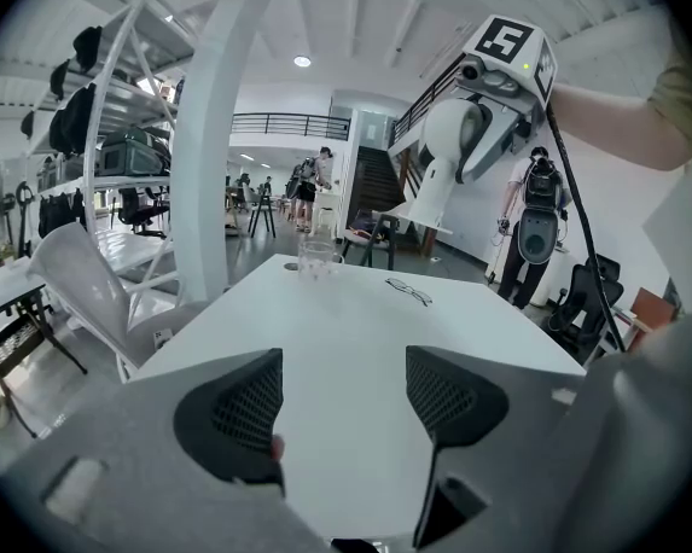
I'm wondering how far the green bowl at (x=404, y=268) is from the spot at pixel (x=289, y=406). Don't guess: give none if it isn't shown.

none

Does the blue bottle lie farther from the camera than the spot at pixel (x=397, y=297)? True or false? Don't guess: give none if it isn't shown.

none

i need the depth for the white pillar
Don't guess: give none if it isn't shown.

~25 inches.

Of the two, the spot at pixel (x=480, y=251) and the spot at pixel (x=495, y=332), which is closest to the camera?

The spot at pixel (x=495, y=332).

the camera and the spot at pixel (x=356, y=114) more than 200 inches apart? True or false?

False.

